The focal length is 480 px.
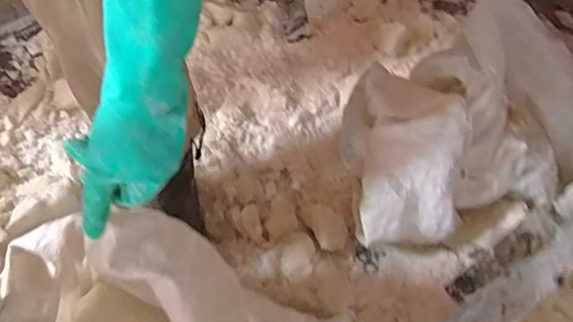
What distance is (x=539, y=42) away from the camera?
2.732 feet

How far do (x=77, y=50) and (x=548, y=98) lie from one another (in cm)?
75.2

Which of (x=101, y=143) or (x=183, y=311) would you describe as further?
(x=183, y=311)

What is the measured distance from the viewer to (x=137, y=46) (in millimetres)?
359

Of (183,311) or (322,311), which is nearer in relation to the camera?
(183,311)

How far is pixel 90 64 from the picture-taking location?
47.8 centimetres

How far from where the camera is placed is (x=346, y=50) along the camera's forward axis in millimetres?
1098

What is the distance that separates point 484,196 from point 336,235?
0.24 metres

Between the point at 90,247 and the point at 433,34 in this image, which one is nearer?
the point at 90,247

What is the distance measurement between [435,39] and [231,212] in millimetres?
593

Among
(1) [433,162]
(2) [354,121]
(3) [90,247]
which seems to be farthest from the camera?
(2) [354,121]

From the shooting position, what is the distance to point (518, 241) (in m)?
0.58

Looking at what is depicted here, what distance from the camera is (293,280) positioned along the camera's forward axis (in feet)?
2.62

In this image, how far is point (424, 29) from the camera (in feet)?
3.64

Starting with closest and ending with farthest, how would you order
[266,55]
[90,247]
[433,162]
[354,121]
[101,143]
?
[101,143] → [90,247] → [433,162] → [354,121] → [266,55]

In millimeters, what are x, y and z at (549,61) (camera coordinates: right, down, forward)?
(425, -166, 844)

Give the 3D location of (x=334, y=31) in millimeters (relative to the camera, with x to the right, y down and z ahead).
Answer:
(109, -302, 1128)

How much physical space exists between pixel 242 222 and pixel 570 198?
0.53 m

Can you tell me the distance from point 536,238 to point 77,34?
52.1 cm

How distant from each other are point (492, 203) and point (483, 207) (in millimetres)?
14

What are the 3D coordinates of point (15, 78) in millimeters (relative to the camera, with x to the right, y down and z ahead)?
(-594, -179, 988)

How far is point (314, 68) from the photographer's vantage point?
1077 mm

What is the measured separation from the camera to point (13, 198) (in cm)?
84.9
